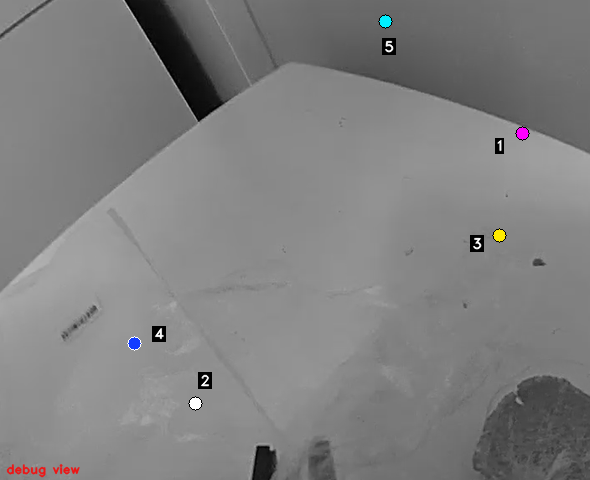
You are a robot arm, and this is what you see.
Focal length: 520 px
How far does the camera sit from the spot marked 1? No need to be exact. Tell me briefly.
25 centimeters.
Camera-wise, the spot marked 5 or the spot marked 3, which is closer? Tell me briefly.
Looks like the spot marked 3.
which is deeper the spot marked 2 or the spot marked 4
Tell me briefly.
The spot marked 4 is the more distant one.
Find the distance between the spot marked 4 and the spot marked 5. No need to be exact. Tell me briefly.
I'd say 24 centimeters.
